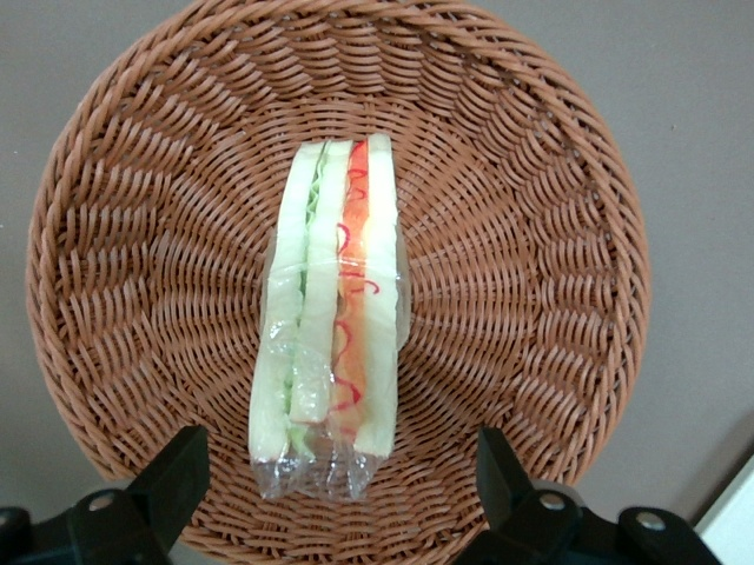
In the photo, do the fingertips sit to the right or to the left of the basket at [530, 234]? -> left
In this wrist-camera shot, is the basket at [530, 234] to the right or the left of the sandwich? -> right
Okay, so there's the sandwich. Is the basket at [530, 234] farther from the camera than that, or closer? -> farther
